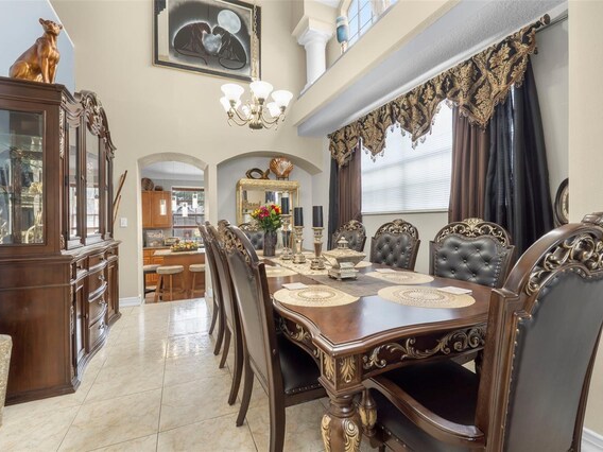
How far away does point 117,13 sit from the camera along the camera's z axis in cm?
405

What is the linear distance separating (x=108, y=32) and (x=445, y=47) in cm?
423

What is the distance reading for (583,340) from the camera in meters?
0.83

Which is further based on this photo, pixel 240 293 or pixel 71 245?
pixel 71 245

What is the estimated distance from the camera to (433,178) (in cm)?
325

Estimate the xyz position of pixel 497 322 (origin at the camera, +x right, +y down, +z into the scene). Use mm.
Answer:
(443, 217, 683)

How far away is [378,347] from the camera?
101 cm

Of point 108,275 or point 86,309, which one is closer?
point 86,309

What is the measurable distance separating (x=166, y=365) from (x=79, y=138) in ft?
6.46

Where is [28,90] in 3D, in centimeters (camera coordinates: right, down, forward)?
(-176, -87, 190)

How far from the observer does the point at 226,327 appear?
2437mm

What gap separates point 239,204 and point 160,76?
2196mm

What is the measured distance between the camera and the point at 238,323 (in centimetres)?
174

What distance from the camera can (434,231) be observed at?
318cm

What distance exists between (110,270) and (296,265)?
224cm

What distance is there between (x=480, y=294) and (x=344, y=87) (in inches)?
110

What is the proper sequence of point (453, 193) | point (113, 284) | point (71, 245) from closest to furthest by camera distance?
point (71, 245) → point (453, 193) → point (113, 284)

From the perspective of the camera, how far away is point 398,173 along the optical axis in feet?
12.3

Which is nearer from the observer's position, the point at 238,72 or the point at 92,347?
the point at 92,347

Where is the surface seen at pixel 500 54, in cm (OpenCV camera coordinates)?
(153, -132, 232)

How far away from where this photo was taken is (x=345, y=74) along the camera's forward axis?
3420 millimetres

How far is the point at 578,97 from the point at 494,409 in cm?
161

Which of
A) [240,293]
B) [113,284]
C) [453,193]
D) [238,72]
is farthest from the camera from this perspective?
[238,72]
